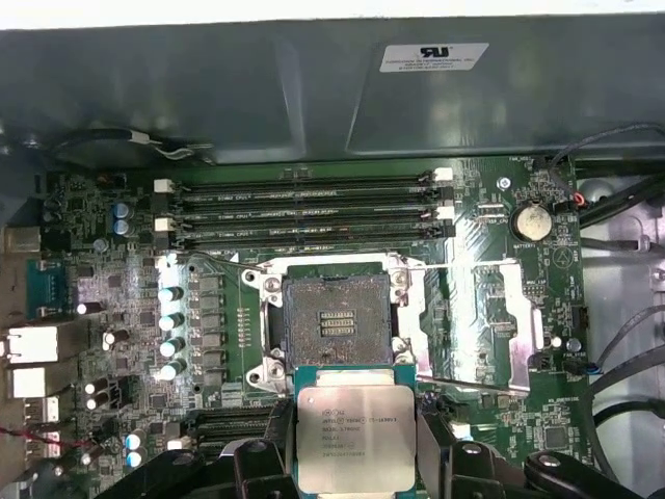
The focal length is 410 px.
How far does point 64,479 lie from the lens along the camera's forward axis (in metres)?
0.221

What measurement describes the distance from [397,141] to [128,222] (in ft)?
0.505

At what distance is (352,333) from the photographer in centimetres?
22.8

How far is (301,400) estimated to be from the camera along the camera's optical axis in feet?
0.490

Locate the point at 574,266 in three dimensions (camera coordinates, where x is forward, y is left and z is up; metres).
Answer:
(0.238, -0.141, -0.007)

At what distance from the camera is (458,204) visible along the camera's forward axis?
236 mm

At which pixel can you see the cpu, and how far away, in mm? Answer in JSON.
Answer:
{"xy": [355, 431], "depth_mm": 148}

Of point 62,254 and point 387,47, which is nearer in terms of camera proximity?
point 387,47

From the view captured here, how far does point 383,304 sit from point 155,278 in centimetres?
12.8

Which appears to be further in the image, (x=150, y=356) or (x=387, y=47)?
(x=150, y=356)

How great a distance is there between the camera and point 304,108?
16.3cm

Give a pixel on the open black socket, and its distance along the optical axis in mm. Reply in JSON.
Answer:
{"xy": [333, 324], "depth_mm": 228}

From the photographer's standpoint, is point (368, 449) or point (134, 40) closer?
point (134, 40)

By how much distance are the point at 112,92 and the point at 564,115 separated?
0.608 ft

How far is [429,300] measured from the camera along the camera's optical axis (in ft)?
0.768

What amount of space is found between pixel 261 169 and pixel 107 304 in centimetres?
11.4

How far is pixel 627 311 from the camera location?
0.252 m

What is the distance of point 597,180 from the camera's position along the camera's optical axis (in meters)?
0.257

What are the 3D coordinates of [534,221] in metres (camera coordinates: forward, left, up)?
(0.232, -0.115, 0.019)
